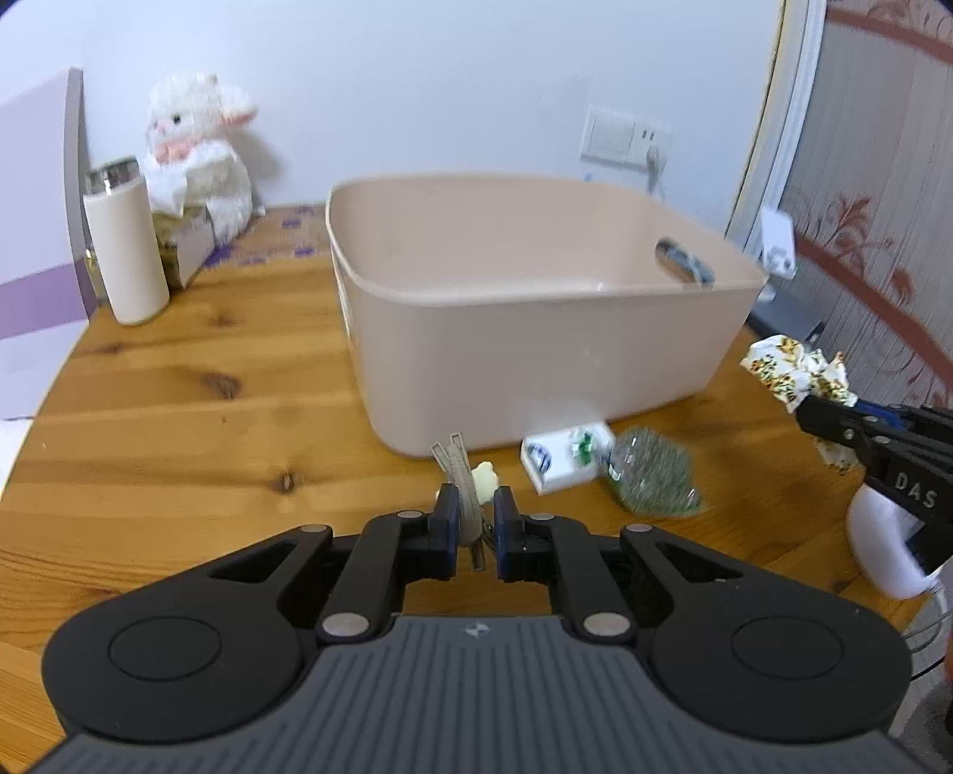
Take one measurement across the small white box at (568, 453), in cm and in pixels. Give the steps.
Actual size ≈ 3.6 cm
Edge pixels: (563, 429), (576, 485)
Apparent size = √((576 − 563)² + (485 − 429)²) = 57 px
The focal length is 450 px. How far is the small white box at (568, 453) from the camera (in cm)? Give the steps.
Distance from the camera = focal length × actual size / apparent size = 450 × 3.6 / 57 = 28.4 cm
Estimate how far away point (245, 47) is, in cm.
39.2
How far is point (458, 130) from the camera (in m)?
0.57
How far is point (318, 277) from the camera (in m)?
0.42
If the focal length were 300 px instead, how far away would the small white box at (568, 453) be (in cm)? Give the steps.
Distance from the camera = focal length × actual size / apparent size = 300 × 3.6 / 57 = 18.9 cm
